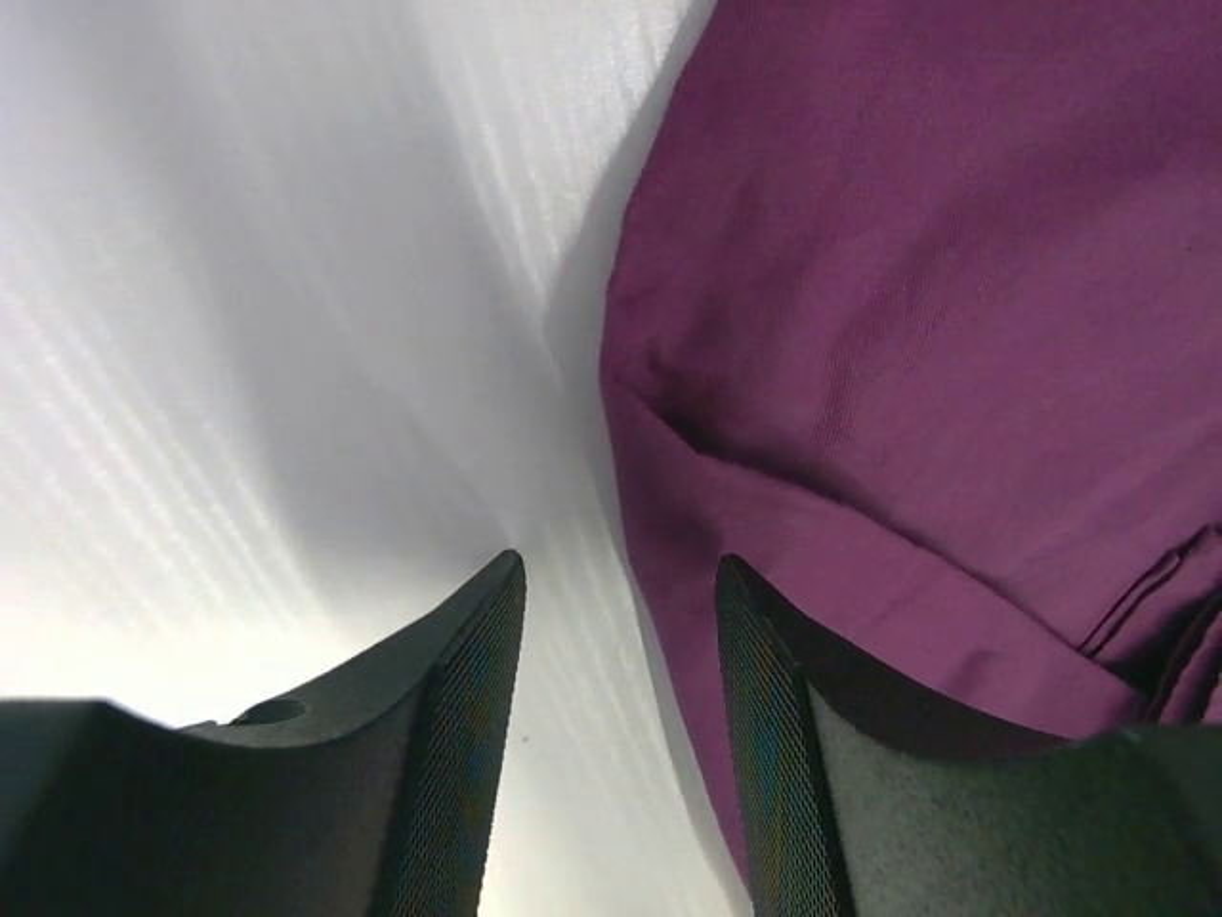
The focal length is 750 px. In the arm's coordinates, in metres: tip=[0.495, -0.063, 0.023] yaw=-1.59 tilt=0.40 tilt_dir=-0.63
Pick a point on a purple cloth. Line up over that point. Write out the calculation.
Purple cloth: pixel (913, 342)
Going straight down, the gripper lands at: (609, 544)
Gap right in the picture: about 0.061 m
Gap up in the picture: about 0.039 m
Picture right, in the arm's axes = (cos(yaw), sin(yaw)) = (cos(-1.59), sin(-1.59)) = (-0.019, -1.000)
Picture up, in the arm's axes = (-sin(yaw), cos(yaw)) = (1.000, -0.019)
Move = gap right * picture right + gap up * picture up = 0.061 * (-0.019, -1.000) + 0.039 * (1.000, -0.019) = (0.038, -0.062) m
Goal = tip + move = (0.495, -0.063) + (0.038, -0.062) = (0.533, -0.125) m
Length of the move = sqrt(0.038^2 + (-0.062)^2) = 0.073 m
Lined up before moving (within 0.02 m)? 0.073 >= 0.02, so no
